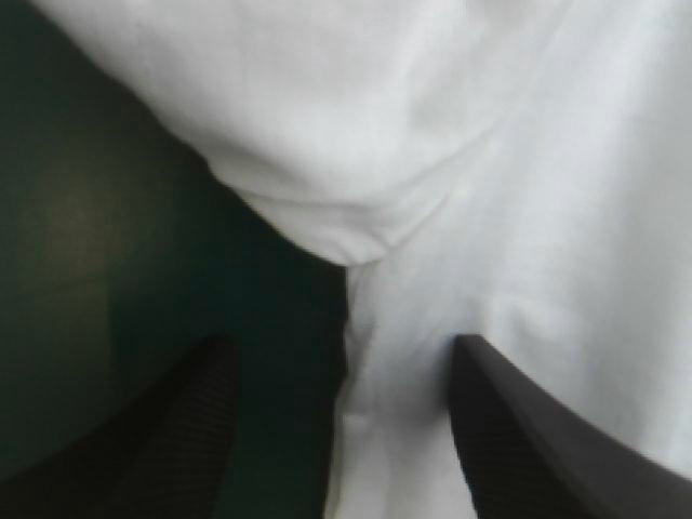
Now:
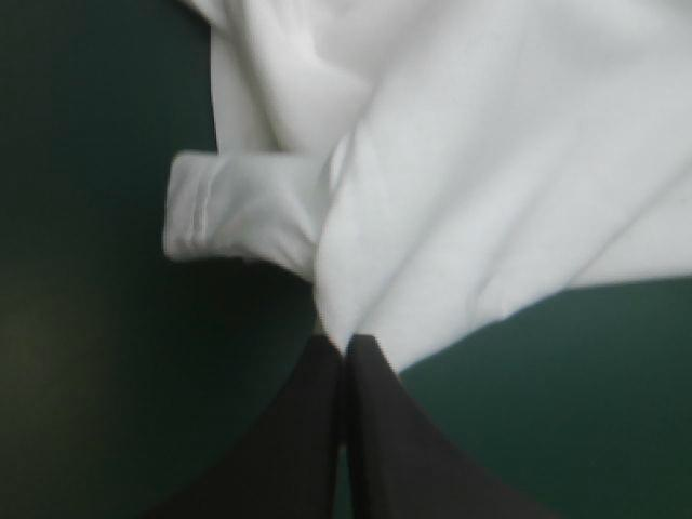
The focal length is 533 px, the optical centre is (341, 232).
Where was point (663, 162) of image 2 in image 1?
out of view
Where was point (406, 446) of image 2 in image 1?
on the gripper
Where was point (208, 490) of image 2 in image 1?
on the gripper
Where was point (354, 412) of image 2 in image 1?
on the gripper
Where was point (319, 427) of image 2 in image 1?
on the gripper
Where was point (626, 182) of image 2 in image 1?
out of view
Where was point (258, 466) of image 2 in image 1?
on the gripper
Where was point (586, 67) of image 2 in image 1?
out of view
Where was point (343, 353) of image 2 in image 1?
on the gripper
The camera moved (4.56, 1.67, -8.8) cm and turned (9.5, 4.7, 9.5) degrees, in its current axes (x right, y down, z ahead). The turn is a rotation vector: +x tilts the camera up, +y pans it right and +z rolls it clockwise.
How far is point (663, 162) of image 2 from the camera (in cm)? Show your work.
Match in image 1: out of view, so can't triangulate
Depth by eye ≈ 20.6 cm
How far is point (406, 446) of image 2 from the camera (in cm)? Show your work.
Match in image 1: it moves with the camera, so can't triangulate
Depth by eye ≈ 7.5 cm
